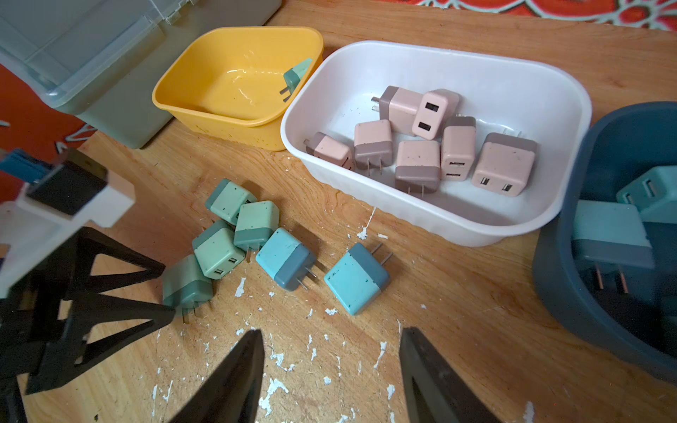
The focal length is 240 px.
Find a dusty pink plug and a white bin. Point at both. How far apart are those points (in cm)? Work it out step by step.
Dusty pink plug: at (323, 146), depth ~ 25.2 cm
White bin: at (520, 96), depth ~ 22.4 cm
Difference across the image ~ 19.2 cm
Depth difference = 25.2 - 22.4 = 2.8 cm
Total distance = sqrt(difference across the image**2 + depth difference**2) = sqrt(19.2**2 + 2.8**2) = 19.4 cm
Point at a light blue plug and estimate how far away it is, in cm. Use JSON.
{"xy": [358, 278], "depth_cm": 20.3}
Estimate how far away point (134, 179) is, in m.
0.377
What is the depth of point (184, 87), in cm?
38.3
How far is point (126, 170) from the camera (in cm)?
39.4
